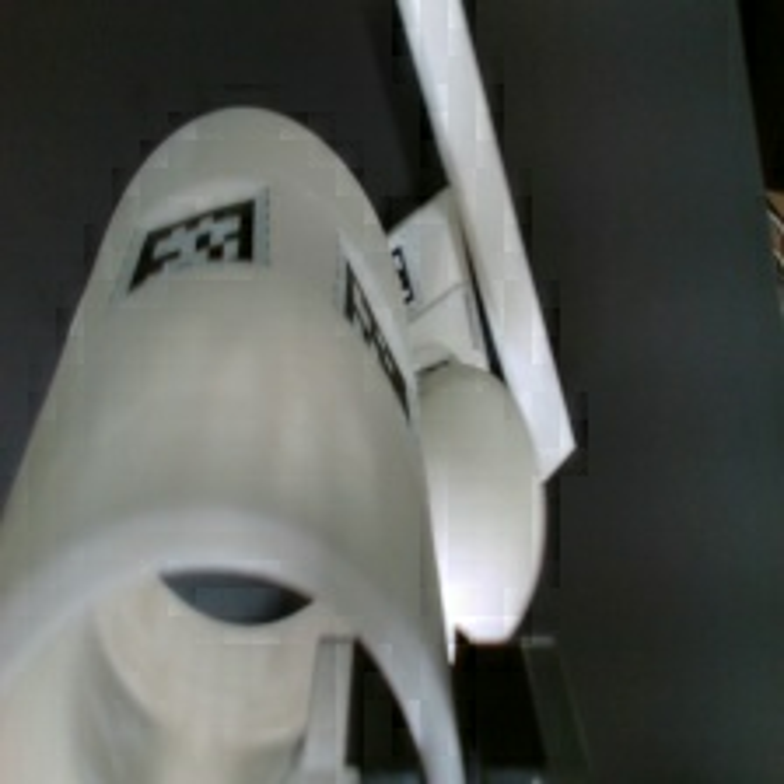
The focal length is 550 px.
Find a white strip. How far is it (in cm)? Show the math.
Position in the image: (439, 40)
Endpoints: (468, 240), (515, 227)
Span in pixels = sqrt((515 - 468)^2 + (240 - 227)^2) = 49 px
True span ≈ 2.4 cm
Depth = focal length * true span / span in pixels = 550 * 2.4 / 49 = 26.9 cm
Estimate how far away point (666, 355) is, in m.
0.343
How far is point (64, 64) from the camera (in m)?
0.269
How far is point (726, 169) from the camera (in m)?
0.329
